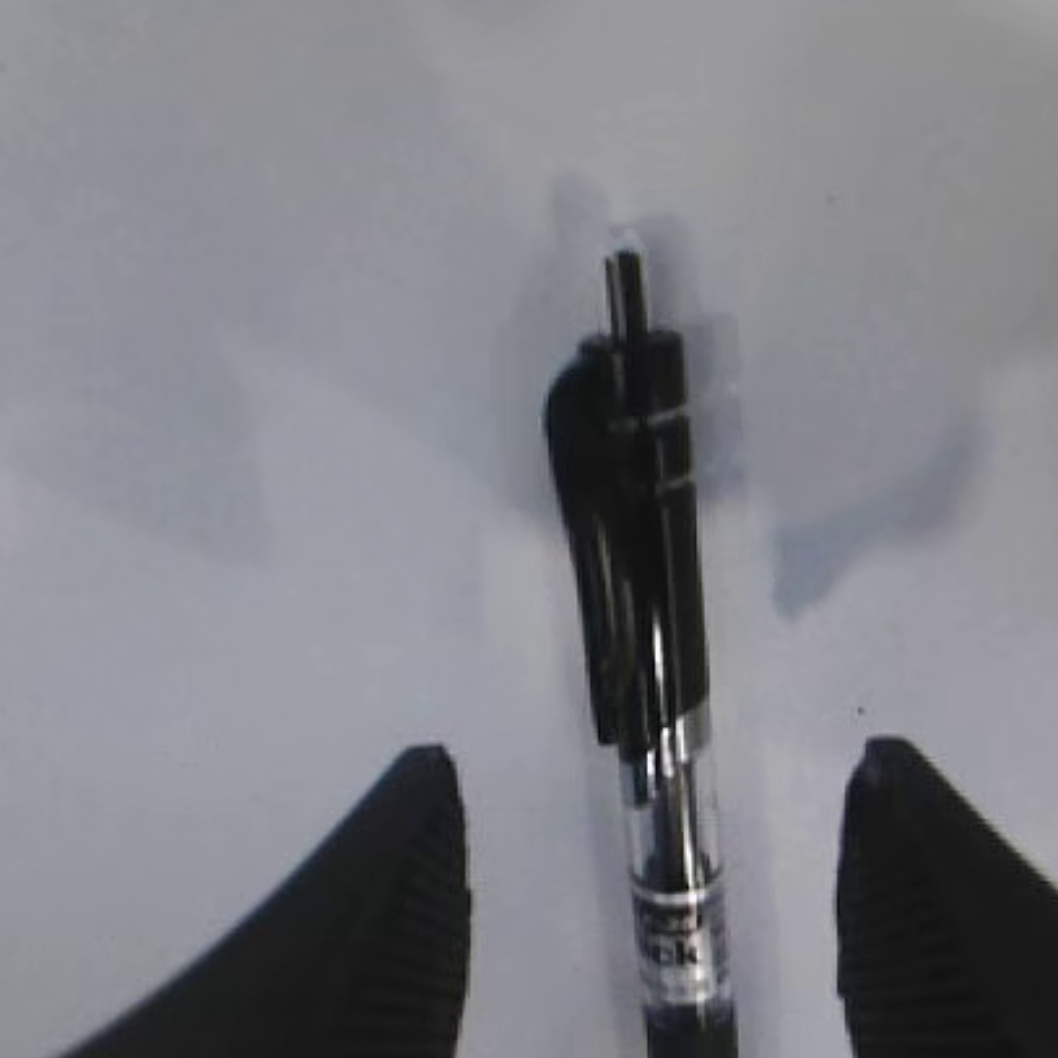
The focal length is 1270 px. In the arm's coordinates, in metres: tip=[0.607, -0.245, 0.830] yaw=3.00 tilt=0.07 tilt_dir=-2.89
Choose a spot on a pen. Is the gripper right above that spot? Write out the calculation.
Pen: pixel (651, 718)
Spot straight below the gripper: (628, 654)
Error right in the image: about 0.002 m
Error up in the image: about -0.008 m
Image right, in the arm's axes = (cos(yaw), sin(yaw)) = (cos(3.00), sin(3.00)) = (-0.990, 0.141)
Image up, in the arm's axes = (-sin(yaw), cos(yaw)) = (-0.141, -0.990)
Move = error right * image right + error up * image up = 0.002 * (-0.990, 0.141) + (-0.008) * (-0.141, -0.990) = (-0.001, 0.008) m
Target = tip + move = (0.607, -0.245) + (-0.001, 0.008) = (0.606, -0.237) m
Distance to move = sqrt((-0.001)^2 + 0.008^2) = 0.008 m
Lined up (within 0.02 m)? 0.008 < 0.02, so yes
